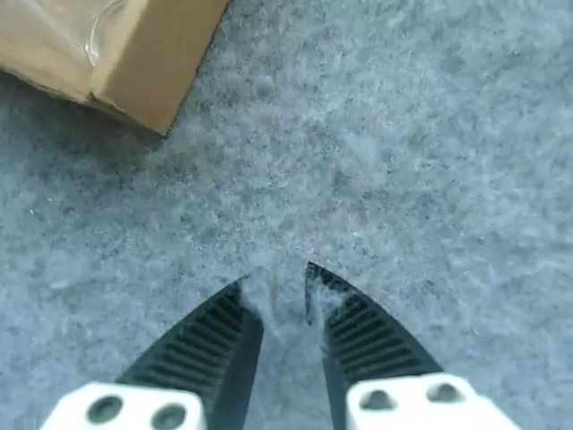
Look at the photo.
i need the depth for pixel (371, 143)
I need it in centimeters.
Close to 13.5 cm.

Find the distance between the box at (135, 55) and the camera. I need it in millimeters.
About 115 mm from the camera.

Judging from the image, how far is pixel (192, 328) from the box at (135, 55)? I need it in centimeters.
I'd say 7.7 cm.

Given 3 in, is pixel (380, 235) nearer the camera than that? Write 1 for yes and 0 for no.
0

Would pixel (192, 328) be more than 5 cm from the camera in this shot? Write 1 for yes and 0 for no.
1

